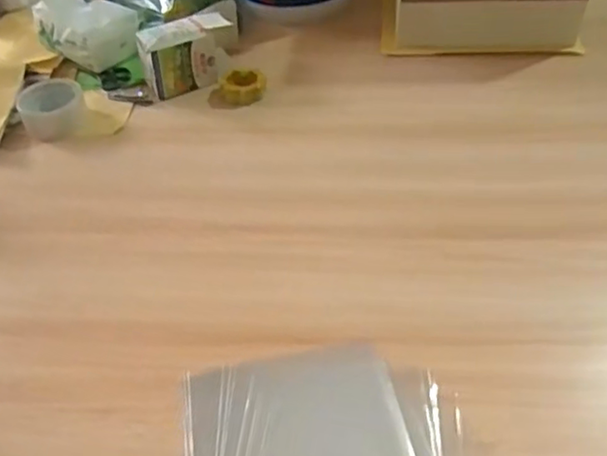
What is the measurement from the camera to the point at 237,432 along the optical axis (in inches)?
20.73

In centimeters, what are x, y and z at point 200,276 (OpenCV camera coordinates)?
(-11.6, 5.4, 69.1)

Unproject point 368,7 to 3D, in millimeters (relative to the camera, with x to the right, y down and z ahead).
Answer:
(109, -375, 1073)

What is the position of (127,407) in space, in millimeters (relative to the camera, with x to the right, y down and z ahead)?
(-168, 171, 577)

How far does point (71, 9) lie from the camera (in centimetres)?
91.0

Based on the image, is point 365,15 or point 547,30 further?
point 365,15

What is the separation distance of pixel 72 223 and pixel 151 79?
26.8 centimetres

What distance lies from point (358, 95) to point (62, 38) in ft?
1.50

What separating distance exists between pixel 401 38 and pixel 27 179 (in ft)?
1.96

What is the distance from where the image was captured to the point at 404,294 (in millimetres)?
680

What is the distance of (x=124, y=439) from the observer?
1.795 ft

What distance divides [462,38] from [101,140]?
563 millimetres

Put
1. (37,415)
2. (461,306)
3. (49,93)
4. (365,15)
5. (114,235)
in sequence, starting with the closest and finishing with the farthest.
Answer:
(37,415) < (461,306) < (114,235) < (49,93) < (365,15)

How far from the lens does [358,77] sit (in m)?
0.95

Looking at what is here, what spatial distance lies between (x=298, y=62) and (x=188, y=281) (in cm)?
44.7

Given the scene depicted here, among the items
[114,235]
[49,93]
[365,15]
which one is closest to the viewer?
[114,235]

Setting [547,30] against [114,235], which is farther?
[547,30]

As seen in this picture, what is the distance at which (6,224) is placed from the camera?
73.7cm

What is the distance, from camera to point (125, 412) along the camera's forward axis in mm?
573

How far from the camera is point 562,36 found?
0.95m

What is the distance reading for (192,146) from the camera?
32.73 inches

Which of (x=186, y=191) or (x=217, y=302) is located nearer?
(x=217, y=302)

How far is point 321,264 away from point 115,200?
277mm
